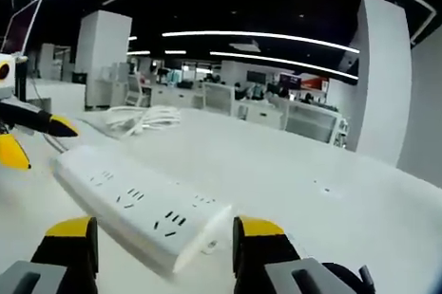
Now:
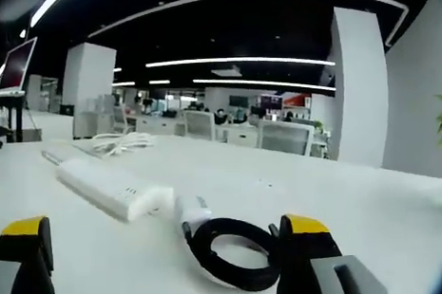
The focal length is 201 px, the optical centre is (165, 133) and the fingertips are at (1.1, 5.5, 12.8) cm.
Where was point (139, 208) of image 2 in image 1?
[192, 252]
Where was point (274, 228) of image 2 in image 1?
[369, 271]
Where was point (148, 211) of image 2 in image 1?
[202, 248]
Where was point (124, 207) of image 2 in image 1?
[171, 253]
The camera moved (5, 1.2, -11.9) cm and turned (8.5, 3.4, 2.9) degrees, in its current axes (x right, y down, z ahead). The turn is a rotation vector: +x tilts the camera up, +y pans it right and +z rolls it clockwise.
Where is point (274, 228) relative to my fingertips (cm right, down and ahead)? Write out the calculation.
Same point in image 1: (369, 271)
Lens distortion: too large to triangulate
Estimated depth ≈ 17.9 cm
Right of the camera ≈ 11.9 cm
Down from the camera ≈ 10.4 cm
From the fingertips = (right, down, depth) - fingertips = (11.9, 10.4, 17.9) - (1.1, 5.5, 12.8) = (10.8, 4.9, 5.1) cm
Would closing now pinch that exact spot? no
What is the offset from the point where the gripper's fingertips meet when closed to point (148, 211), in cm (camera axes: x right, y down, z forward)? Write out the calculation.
Same point in image 1: (202, 248)
Lens distortion: too large to triangulate
Estimated depth ≈ 25.0 cm
Right of the camera ≈ -2.2 cm
Down from the camera ≈ 10.2 cm
From the fingertips = (right, down, depth) - fingertips = (-2.2, 10.2, 25.0) - (1.1, 5.5, 12.8) = (-3.3, 4.7, 12.2) cm
Would closing now pinch that exact spot? no
